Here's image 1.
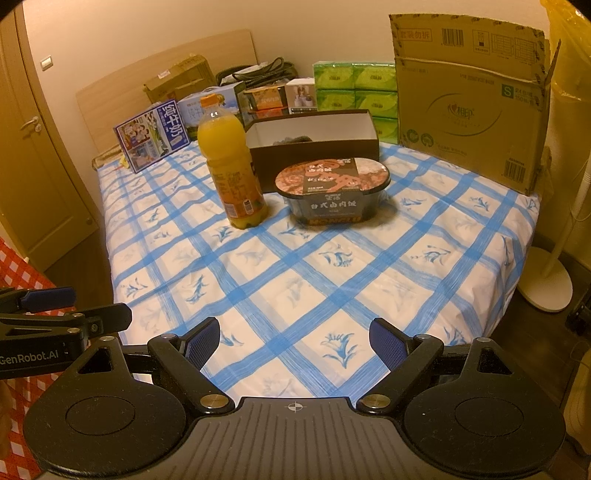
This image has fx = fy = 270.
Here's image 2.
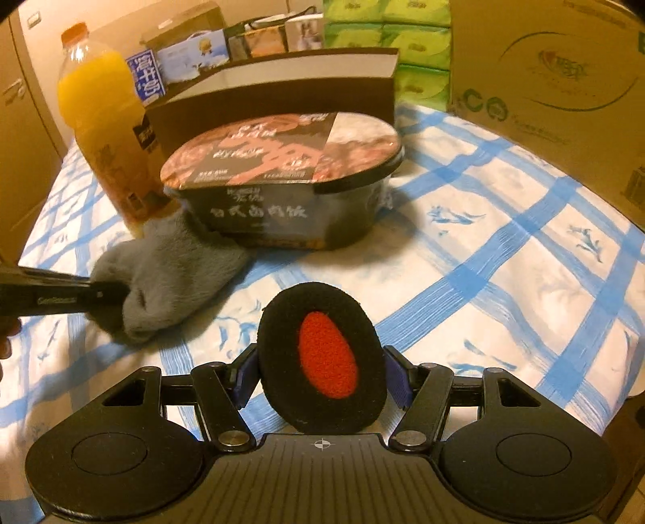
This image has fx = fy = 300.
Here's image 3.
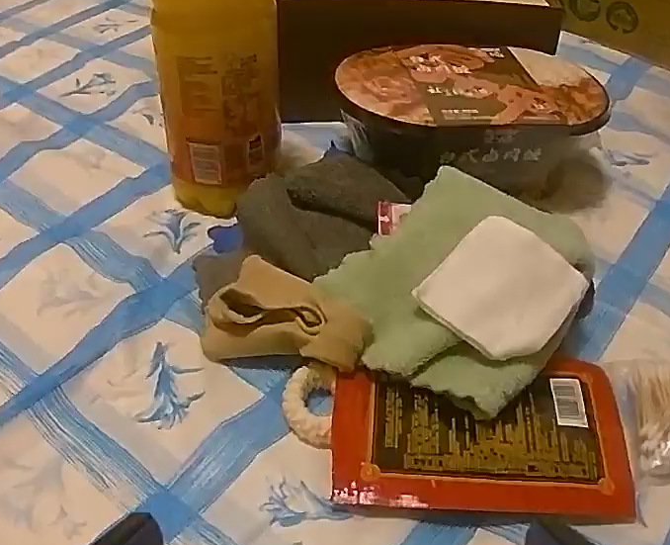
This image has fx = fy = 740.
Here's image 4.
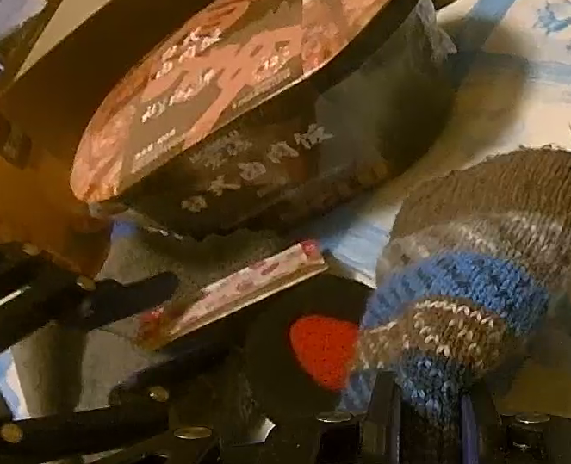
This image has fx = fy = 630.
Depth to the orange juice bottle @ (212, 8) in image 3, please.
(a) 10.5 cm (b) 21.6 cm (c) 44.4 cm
c
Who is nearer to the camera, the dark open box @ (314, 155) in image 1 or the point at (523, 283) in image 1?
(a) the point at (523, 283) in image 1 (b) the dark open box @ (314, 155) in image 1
b
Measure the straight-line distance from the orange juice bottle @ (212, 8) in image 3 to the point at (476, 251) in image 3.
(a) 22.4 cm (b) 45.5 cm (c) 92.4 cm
a
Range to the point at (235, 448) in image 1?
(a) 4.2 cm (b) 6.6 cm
a
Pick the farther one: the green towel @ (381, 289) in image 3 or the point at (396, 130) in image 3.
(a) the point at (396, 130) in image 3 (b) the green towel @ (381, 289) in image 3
a
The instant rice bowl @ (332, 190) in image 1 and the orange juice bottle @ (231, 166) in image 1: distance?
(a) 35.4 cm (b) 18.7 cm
b
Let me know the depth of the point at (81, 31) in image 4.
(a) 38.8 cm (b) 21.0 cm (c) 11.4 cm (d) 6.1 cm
a
